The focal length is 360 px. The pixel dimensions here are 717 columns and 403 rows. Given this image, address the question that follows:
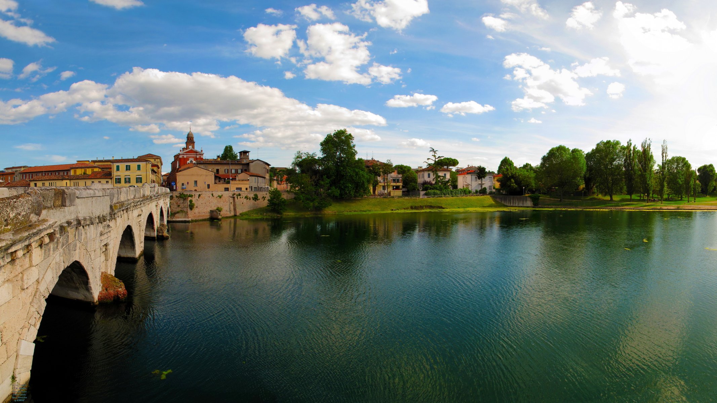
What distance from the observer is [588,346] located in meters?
15.8

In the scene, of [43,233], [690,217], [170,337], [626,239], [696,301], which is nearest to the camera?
[43,233]

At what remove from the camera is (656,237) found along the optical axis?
43500 millimetres

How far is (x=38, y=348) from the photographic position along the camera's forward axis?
1529 centimetres

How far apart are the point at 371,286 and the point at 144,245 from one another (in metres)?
27.9

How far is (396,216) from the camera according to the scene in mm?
75875

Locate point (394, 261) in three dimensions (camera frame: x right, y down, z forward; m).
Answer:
(3.25, 5.39, 32.38)

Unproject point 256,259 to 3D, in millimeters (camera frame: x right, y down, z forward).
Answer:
(-9259, 5288, 33031)

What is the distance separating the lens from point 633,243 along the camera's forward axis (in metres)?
39.8

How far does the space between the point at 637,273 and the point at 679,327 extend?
36.4 ft

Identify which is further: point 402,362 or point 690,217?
point 690,217

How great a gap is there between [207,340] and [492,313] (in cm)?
1455

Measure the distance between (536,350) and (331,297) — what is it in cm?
1159

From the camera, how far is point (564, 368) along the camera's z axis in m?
14.1

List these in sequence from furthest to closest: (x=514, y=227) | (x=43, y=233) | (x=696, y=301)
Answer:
(x=514, y=227) → (x=696, y=301) → (x=43, y=233)

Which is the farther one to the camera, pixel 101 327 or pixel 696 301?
pixel 696 301

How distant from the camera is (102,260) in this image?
1880cm

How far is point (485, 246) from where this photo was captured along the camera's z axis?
1558 inches

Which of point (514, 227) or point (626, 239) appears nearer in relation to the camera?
point (626, 239)

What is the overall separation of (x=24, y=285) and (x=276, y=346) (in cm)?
906

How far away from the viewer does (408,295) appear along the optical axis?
22750 millimetres

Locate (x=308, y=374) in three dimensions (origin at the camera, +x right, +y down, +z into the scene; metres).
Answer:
(-1.89, 6.54, 13.70)

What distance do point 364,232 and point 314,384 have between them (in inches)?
1506
